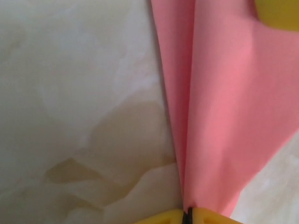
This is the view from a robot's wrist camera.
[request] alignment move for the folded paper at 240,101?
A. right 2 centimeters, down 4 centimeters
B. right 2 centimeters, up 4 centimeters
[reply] B
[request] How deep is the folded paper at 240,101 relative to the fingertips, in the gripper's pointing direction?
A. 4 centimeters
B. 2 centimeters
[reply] B
